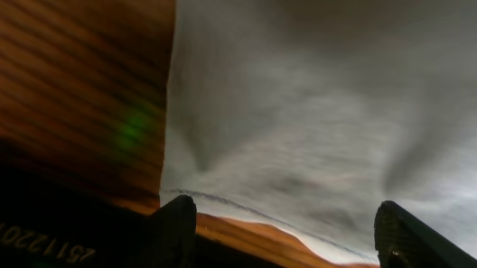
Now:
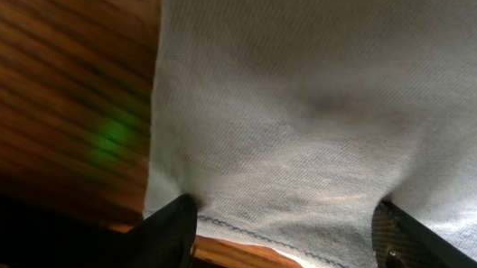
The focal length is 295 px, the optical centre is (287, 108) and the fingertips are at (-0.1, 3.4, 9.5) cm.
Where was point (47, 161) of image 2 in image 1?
[79, 147]
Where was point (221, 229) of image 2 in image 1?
[227, 208]
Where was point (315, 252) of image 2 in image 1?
[310, 231]
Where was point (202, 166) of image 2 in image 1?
[211, 148]
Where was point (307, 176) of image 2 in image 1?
[302, 157]
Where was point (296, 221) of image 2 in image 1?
[297, 202]
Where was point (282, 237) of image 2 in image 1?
[281, 216]
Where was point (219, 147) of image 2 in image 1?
[226, 129]
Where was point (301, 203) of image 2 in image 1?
[297, 184]
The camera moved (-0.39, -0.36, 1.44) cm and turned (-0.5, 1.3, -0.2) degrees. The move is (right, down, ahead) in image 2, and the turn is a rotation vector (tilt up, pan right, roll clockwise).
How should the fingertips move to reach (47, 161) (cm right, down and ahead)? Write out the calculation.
Same point in image 1: (79, 147)
Lens distortion: small
With the camera's turn undone = (79, 147) rotated by (0.5, -1.3, 0.2) degrees = (69, 144)
Shift in x = 69 - 47 = 22 px
Pixels from centre = 69 - 287 = -218 px
Depth = (focal length * move right - pixels from centre * move ahead) / shift = (295 * (-0.39) - (-218) * 1.44) / 22 = (-115.05 - (-313.92)) / 22 = 198.87 / 22 = 9.0 cm
Right of the camera: about -7.5 cm
Down from the camera: about 1.7 cm
From the fingertips = (right, down, depth) - fingertips = (-7.5, 1.7, 9.0) - (-0.1, 3.4, 9.5) = (-7.4, -1.7, -0.5) cm
Between the fingers? no
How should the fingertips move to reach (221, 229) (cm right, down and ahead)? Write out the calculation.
Same point in image 1: (227, 208)
Lens distortion: small
With the camera's turn undone = (227, 208) rotated by (0.5, -1.3, 0.2) degrees = (220, 205)
Shift in y = 205 - 229 = -24 px
Pixels from centre = 205 - 108 = 97 px
Depth = (focal length * move down - pixels from centre * move ahead) / shift = (295 * (-0.36) - 97 * 1.44) / (-24) = (-106.2 - 139.68) / (-24) = -245.88 / (-24) = 10.2 cm
Right of the camera = (x - centre x) * depth / focal length = (221 - 287) * 10.2 / 295 = -2.3 cm
Down from the camera = (y - centre y) * depth / focal length = (229 - 108) * 10.2 / 295 = 4.2 cm
From the fingertips = (right, down, depth) - fingertips = (-2.3, 4.2, 10.2) - (-0.1, 3.4, 9.5) = (-2.2, 0.8, 0.7) cm
Between the fingers? maybe
